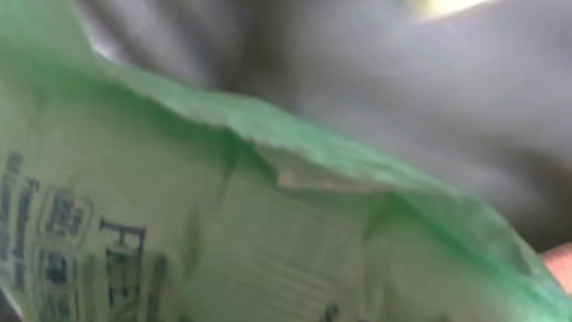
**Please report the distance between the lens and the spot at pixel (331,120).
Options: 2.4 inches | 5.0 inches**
5.0 inches

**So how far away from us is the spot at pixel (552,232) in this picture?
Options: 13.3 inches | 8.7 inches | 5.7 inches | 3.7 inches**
5.7 inches

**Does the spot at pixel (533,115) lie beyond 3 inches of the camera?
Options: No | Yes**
Yes

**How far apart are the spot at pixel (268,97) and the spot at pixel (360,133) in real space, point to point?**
0.9 inches

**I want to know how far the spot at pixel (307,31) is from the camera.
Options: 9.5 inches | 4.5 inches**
4.5 inches

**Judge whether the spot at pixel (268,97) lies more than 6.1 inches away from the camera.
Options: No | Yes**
No

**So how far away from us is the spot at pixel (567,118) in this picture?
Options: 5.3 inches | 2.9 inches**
5.3 inches

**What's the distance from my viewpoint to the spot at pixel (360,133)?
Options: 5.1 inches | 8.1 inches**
5.1 inches

